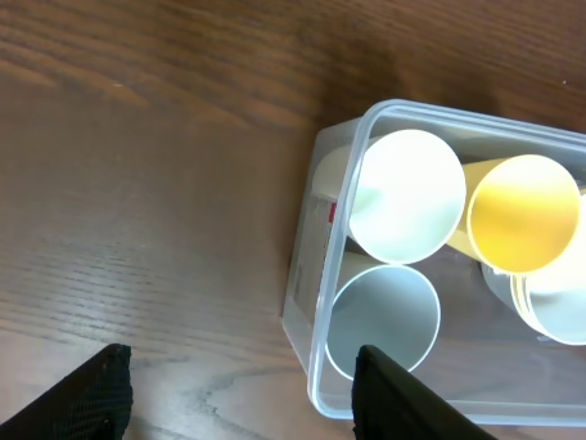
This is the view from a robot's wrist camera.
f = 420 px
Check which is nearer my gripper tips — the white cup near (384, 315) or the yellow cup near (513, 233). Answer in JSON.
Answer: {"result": "white cup"}
